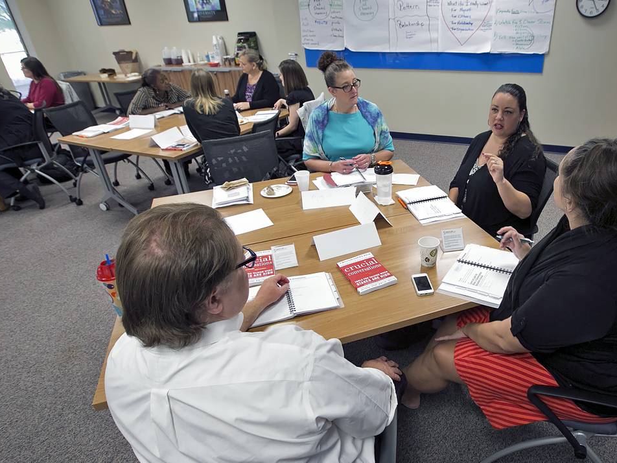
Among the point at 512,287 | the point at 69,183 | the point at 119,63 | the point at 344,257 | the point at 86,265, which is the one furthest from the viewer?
the point at 119,63

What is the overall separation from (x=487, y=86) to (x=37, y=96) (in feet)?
19.0

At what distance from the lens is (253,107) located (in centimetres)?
420

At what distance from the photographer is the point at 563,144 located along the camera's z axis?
4.23m

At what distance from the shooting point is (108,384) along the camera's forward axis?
86 centimetres

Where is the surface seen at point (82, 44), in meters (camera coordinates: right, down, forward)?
(-4.55, -3.77, 7.58)

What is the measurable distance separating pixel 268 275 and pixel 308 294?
0.20 metres

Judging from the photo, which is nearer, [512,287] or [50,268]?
[512,287]

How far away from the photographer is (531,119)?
13.8 feet

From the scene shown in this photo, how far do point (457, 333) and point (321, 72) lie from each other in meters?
4.63

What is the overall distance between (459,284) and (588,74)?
3786 mm

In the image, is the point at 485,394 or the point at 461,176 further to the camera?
the point at 461,176

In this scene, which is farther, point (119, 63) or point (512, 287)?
point (119, 63)

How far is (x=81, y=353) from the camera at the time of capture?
2.26m

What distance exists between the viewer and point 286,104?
4104mm

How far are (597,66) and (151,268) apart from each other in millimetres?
4675

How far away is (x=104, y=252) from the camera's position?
3274mm

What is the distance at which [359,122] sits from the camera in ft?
8.06

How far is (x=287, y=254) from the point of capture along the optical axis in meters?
1.56

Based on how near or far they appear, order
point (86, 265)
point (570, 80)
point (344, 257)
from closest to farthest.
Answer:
point (344, 257) → point (86, 265) → point (570, 80)

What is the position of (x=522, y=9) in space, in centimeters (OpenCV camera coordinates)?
(216, -224, 376)

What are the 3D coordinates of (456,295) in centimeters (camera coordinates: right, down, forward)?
(52, 22, 130)

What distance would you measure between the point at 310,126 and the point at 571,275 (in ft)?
5.94
